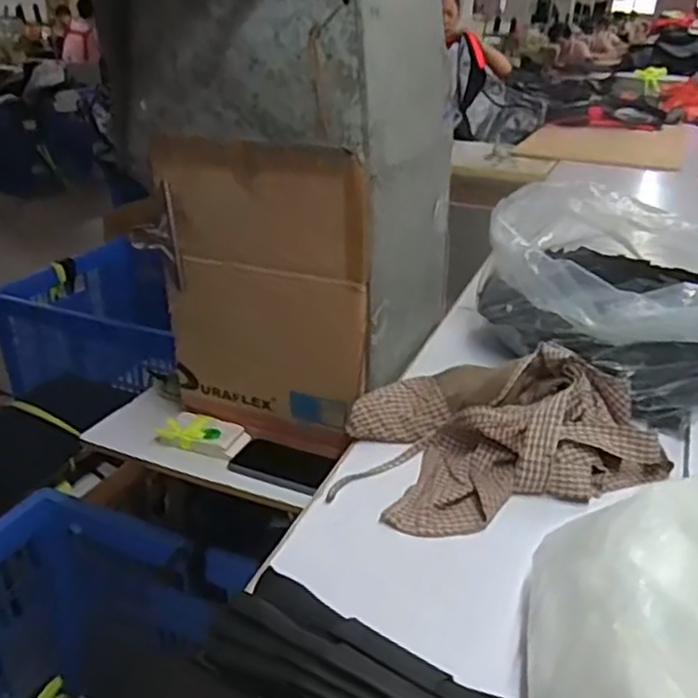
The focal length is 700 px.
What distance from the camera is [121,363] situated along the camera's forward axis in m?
1.981

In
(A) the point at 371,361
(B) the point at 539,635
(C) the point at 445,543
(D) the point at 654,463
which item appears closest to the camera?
(B) the point at 539,635

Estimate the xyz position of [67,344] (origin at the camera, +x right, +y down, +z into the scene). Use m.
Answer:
(-0.757, -0.011, 1.867)

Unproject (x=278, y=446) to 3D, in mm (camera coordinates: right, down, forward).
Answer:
(-100, 139, 990)

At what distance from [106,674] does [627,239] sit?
108.3cm

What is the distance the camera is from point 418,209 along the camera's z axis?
0.969 m

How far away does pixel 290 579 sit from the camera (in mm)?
672

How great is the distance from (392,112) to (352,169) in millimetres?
109

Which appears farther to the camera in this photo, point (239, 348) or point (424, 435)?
point (239, 348)

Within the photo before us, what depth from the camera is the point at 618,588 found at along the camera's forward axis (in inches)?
19.69

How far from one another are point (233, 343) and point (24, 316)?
117.5 cm

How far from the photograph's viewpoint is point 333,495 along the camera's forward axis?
0.783 m

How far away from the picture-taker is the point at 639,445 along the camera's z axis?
80.9cm

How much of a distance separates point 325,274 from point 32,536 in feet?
2.382

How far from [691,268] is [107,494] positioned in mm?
1208

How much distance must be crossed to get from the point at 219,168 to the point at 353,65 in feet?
0.689

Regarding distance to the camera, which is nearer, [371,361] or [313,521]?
[313,521]

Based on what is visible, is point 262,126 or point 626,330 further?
point 626,330

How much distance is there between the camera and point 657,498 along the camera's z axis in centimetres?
54.1

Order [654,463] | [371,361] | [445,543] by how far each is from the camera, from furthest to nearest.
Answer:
[371,361] → [654,463] → [445,543]

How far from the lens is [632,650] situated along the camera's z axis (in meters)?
0.448

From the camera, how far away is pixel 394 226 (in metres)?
0.886

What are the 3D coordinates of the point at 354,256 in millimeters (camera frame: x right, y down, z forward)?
(6, -109, 822)
